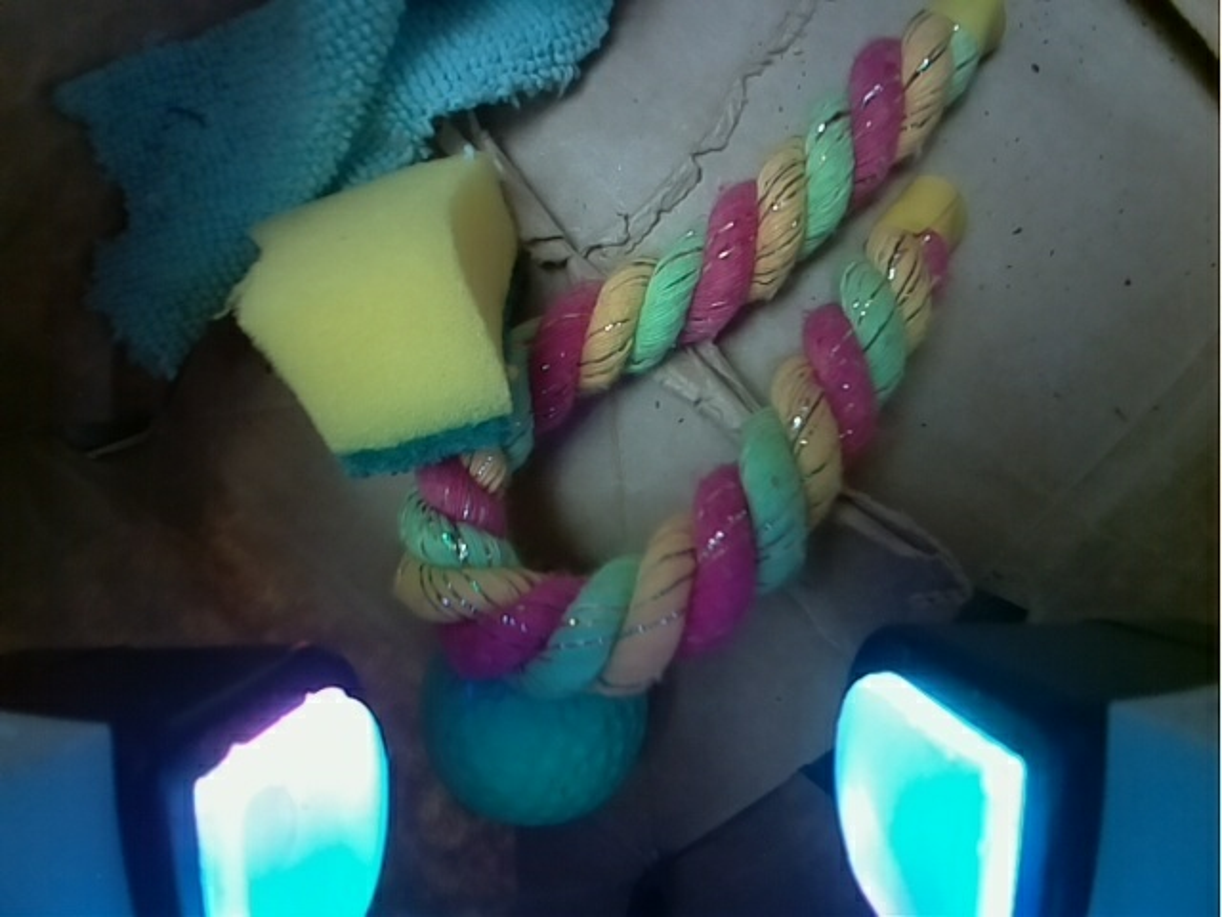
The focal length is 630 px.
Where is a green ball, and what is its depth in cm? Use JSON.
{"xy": [524, 759], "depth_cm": 9.7}
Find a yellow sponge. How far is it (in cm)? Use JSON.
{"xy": [371, 297], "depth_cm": 7.1}
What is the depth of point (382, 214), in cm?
8.3
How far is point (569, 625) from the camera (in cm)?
8.6
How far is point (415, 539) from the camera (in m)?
0.096
